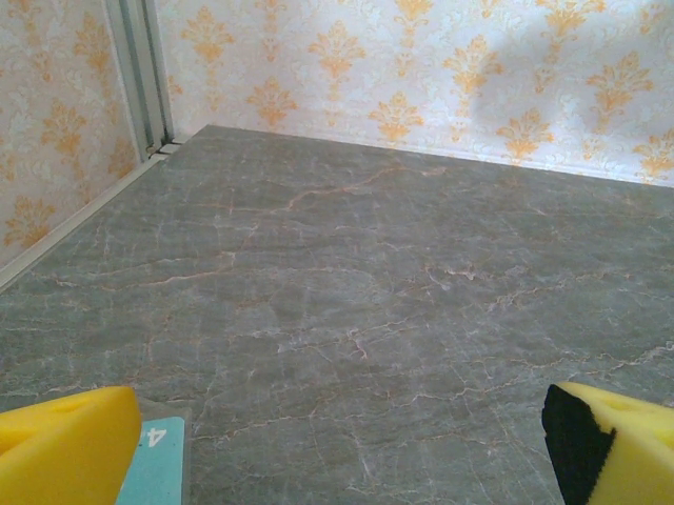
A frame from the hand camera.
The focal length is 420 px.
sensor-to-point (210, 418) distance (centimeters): 20.2
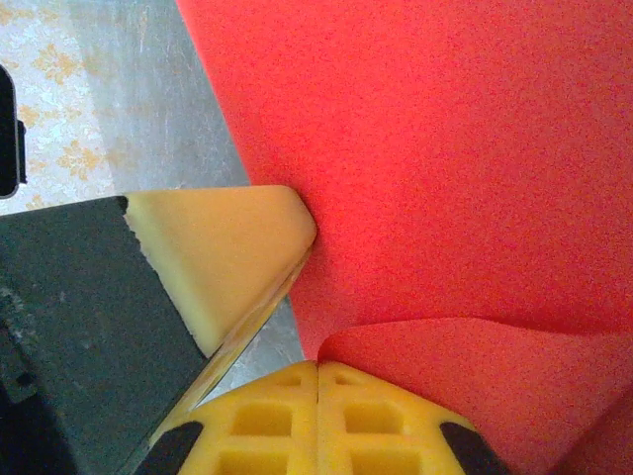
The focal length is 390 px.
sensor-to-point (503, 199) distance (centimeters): 5.2
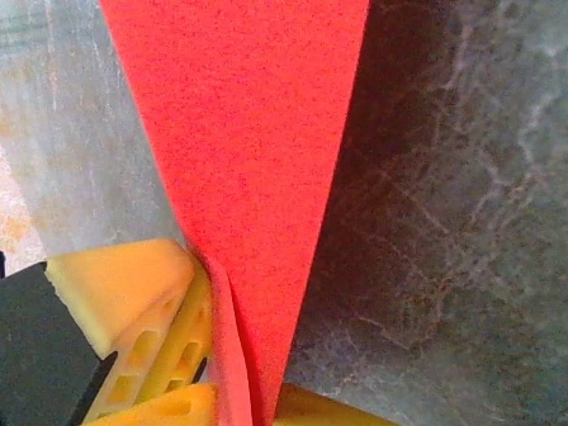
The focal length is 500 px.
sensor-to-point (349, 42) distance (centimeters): 7.5
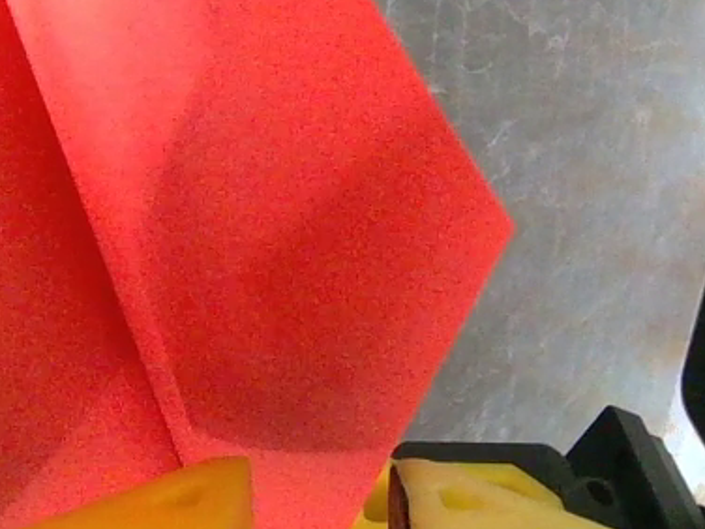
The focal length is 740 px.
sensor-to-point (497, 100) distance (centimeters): 20.3
